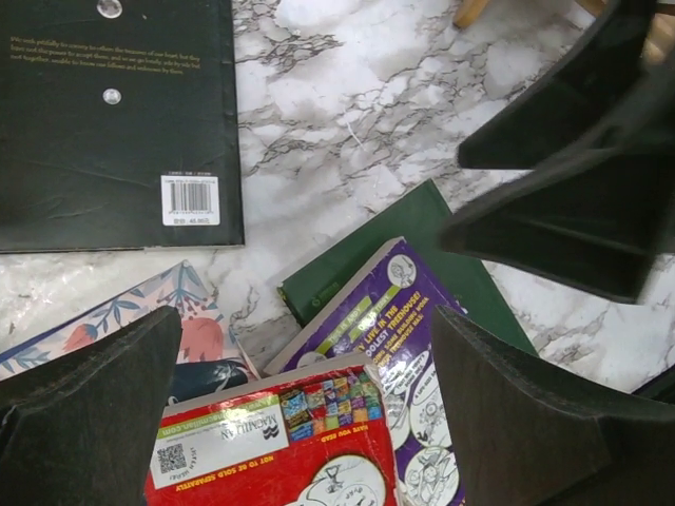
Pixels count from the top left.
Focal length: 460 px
Question: From the camera, how far is the spot at x=242, y=170? Round it.
Answer: ~32 centimeters

Question: How far away from the viewer does the spot at x=21, y=91 sit? Round it.
Answer: ~26 centimeters

Question: What's the range from the camera to the spot at x=136, y=352? Round it.
Answer: ~11 centimeters

